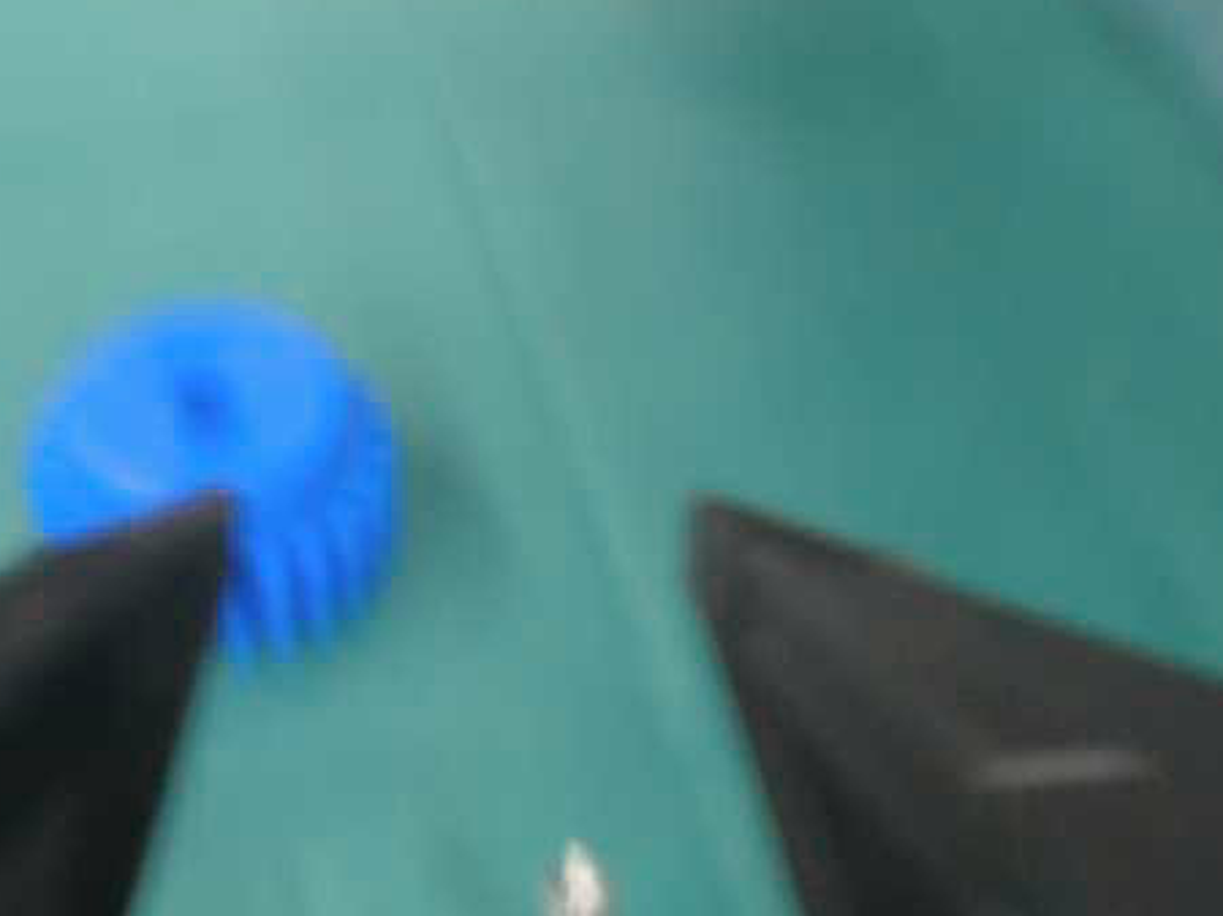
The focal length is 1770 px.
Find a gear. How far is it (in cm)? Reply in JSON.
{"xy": [213, 460], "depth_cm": 35.6}
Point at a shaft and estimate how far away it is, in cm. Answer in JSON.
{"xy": [574, 895], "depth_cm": 31.4}
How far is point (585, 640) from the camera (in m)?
0.378
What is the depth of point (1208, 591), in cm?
39.0
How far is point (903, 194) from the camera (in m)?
0.483
